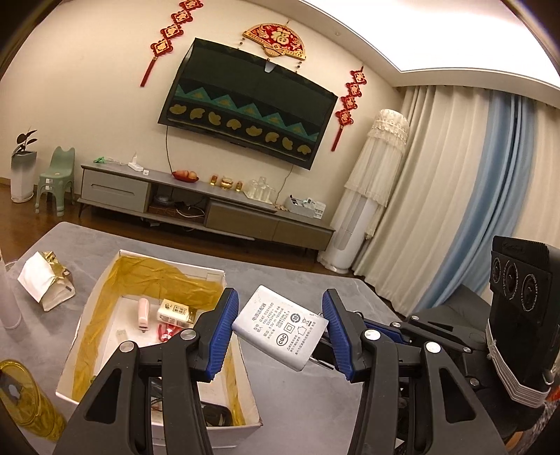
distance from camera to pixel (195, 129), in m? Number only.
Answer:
1.468
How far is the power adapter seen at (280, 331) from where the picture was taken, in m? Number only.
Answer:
0.097
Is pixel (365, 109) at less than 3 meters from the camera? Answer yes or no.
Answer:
Yes
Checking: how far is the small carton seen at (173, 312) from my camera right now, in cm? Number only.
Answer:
36.0
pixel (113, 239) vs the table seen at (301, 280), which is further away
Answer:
table seen at (301, 280)
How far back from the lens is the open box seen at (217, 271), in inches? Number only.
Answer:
16.1
